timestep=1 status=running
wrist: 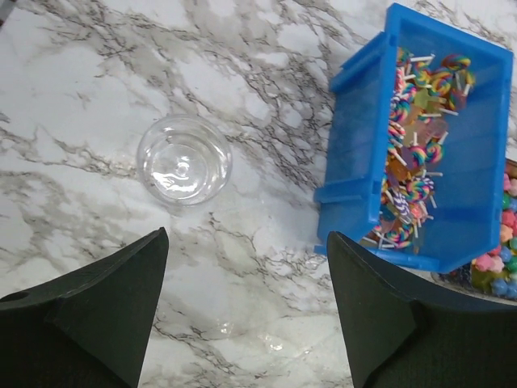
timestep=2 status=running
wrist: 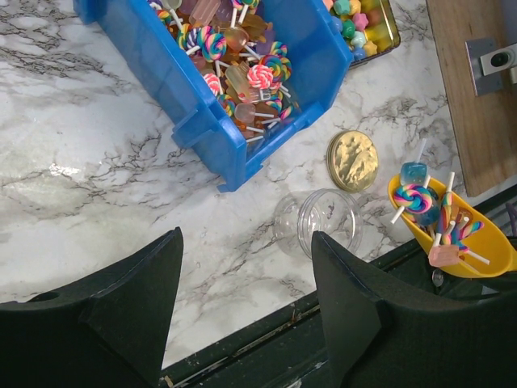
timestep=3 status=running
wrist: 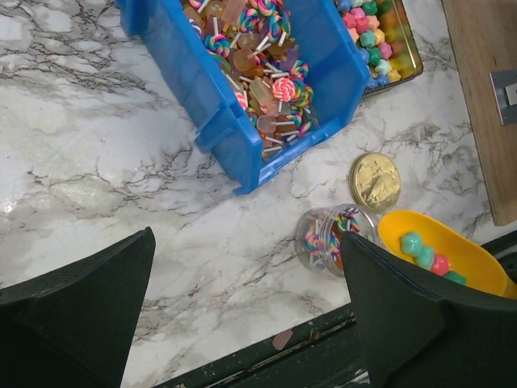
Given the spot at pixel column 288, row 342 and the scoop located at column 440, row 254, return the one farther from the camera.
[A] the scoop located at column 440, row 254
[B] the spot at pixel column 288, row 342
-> B
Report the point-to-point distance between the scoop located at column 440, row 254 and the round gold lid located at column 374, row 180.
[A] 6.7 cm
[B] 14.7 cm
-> B
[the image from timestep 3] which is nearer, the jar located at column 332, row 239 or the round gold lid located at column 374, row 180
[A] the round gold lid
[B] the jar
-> B
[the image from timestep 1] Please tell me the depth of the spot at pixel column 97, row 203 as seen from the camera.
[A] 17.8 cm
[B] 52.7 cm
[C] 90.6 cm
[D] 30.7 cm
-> D
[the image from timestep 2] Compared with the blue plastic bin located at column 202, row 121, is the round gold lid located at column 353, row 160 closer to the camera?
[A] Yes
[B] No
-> B
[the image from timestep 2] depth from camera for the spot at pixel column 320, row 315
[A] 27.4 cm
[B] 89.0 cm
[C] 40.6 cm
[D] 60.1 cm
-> C
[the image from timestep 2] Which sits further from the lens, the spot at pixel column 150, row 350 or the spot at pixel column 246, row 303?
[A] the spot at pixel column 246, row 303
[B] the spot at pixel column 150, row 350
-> A
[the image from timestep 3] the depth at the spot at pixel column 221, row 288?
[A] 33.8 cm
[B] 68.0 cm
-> A
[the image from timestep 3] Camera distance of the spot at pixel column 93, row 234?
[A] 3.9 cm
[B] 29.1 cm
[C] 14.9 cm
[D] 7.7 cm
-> B
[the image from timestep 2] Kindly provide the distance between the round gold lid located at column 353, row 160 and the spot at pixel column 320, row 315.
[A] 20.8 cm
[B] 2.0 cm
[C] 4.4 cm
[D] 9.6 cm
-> A
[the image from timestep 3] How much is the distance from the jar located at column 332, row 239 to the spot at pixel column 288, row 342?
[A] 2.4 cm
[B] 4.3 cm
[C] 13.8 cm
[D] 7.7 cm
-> C
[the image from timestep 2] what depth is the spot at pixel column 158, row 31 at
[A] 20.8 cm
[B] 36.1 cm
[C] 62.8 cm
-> A
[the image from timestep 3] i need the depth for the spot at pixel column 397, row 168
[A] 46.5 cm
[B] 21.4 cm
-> A
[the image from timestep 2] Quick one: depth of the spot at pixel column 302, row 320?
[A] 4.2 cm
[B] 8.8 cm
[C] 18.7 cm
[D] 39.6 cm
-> D
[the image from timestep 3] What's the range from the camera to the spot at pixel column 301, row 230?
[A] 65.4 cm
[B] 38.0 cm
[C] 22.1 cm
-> B
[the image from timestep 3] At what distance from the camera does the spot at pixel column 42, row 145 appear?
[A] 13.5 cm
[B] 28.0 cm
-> B
